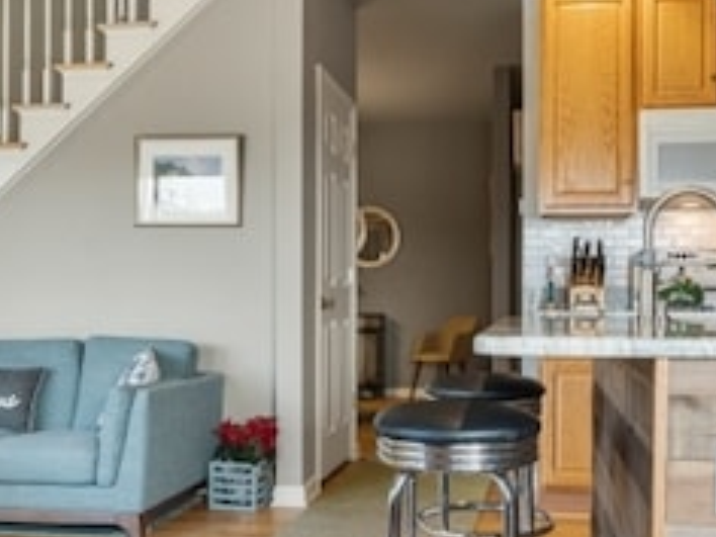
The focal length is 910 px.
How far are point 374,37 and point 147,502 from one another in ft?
13.1

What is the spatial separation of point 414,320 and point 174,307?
16.7 feet

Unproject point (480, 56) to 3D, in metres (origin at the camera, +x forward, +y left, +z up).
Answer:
(7.10, -0.97, 1.65)

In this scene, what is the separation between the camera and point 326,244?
4981 mm

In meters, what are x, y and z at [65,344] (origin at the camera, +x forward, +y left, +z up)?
(4.46, 1.40, -0.37)

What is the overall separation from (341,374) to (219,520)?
52.9 inches

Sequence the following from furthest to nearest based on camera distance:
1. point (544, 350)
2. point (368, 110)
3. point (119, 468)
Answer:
point (368, 110) > point (119, 468) > point (544, 350)

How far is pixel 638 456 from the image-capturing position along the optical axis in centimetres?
175

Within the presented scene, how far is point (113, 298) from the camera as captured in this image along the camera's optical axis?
187 inches

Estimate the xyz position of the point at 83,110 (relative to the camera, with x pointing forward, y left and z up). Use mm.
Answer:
(4781, 1401, 809)

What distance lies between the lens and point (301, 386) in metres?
4.51

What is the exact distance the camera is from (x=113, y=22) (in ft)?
15.7

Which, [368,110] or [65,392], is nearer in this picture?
[65,392]

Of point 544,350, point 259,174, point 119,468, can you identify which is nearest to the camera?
point 544,350

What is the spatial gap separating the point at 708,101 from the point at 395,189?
565cm

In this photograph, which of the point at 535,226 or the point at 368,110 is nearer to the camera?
the point at 535,226

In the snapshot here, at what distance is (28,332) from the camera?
15.8 feet

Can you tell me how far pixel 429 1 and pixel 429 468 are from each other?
443cm

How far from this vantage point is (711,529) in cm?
147

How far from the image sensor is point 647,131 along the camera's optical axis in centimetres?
422

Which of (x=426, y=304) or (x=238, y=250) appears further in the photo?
(x=426, y=304)

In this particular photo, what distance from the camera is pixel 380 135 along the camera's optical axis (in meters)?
9.77

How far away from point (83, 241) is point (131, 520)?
1.62m
